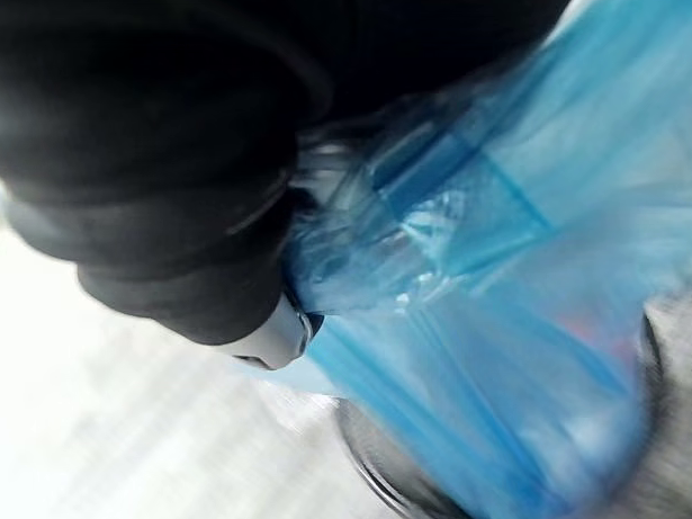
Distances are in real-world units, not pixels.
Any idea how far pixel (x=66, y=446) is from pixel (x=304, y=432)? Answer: Roughly 710 millimeters.
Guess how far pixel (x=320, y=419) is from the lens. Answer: Roughly 551 millimeters.
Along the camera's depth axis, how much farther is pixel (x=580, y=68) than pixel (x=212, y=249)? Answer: Roughly 58 millimeters.
